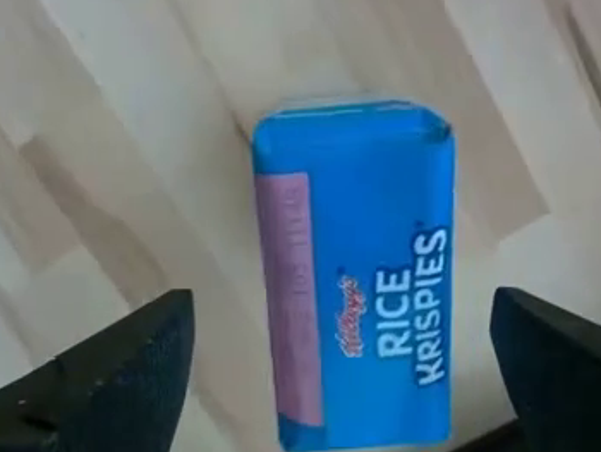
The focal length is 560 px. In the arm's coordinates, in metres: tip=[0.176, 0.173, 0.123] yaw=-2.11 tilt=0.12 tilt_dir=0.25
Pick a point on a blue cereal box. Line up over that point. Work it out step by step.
Blue cereal box: pixel (354, 270)
Where the gripper would land: (357, 311)
Gap right in the image ~ 0.000 m
Gap up in the image ~ 0.008 m
Image right, in the arm's axes = (cos(yaw), sin(yaw)) = (cos(-2.11), sin(-2.11)) = (-0.513, -0.858)
Image up, in the arm's axes = (-sin(yaw), cos(yaw)) = (0.858, -0.513)
Move = gap right * image right + gap up * image up = 0.000 * (-0.513, -0.858) + 0.008 * (0.858, -0.513) = (0.007, -0.004) m
Target = tip + move = (0.176, 0.173) + (0.007, -0.004) = (0.183, 0.169) m
Distance to move = sqrt(0.007**2 + (-0.004)**2) = 0.008 m
Lined up already (within 0.02 m)? 0.008 < 0.02, so yes
